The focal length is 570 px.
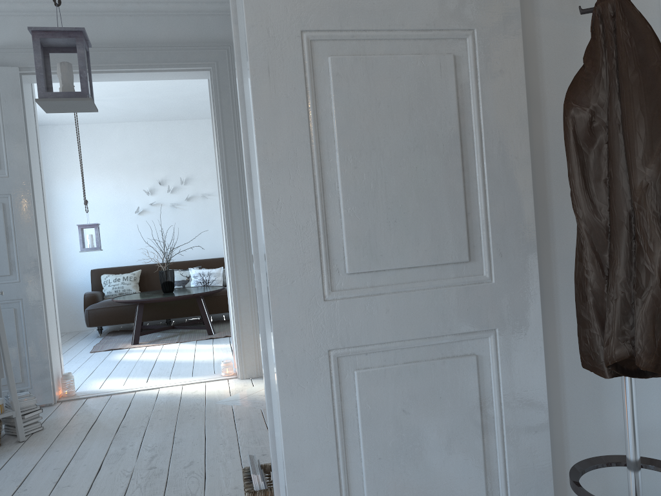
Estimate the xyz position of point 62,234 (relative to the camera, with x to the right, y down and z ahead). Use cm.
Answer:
(-364, -32, 777)

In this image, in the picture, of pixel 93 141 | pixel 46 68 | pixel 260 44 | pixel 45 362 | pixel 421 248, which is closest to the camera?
pixel 260 44

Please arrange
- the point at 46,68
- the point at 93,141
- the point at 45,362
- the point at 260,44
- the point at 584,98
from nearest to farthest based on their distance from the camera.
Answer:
the point at 584,98 → the point at 260,44 → the point at 46,68 → the point at 45,362 → the point at 93,141

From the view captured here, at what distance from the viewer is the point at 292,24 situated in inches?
49.9

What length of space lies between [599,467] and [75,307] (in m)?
7.71

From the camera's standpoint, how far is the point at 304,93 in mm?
1276

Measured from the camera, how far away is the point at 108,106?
22.9 ft

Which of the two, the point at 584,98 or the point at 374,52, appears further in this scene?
the point at 374,52

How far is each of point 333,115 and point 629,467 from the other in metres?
0.98

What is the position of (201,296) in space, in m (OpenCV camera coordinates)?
(-1.46, 0.42, 6.44)

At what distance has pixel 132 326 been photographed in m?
7.88

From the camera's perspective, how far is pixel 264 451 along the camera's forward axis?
281 centimetres

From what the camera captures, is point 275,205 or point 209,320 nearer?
point 275,205

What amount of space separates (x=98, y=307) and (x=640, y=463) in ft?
22.2

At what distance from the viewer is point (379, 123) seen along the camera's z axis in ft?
4.31

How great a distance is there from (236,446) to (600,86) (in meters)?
2.44

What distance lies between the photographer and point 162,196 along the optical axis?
26.3 ft

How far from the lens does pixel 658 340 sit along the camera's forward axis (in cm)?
102

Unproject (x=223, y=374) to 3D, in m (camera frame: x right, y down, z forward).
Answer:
(-0.82, 0.90, 4.41)

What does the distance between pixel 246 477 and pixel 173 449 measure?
1222mm

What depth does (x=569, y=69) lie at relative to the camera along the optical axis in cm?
151

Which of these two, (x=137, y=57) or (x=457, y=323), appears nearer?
(x=457, y=323)

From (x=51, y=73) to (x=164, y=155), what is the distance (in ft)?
18.6
